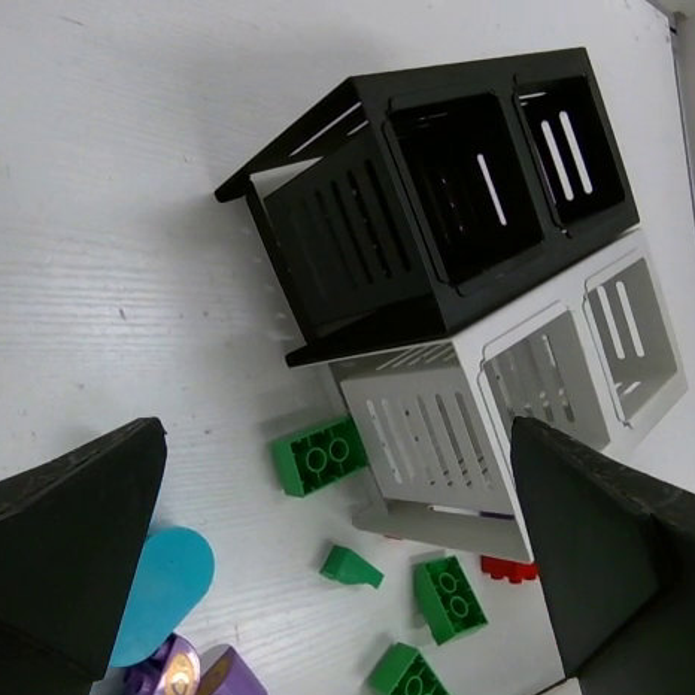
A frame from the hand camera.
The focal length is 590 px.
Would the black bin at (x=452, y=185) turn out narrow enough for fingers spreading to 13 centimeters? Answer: Yes.
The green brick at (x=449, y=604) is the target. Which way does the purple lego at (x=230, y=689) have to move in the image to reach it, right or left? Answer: Right.
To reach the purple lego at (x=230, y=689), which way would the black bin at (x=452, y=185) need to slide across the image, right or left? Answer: Left.
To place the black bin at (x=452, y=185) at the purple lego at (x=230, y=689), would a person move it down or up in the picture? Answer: Down.
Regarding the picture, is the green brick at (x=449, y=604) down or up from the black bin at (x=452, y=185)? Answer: Down.
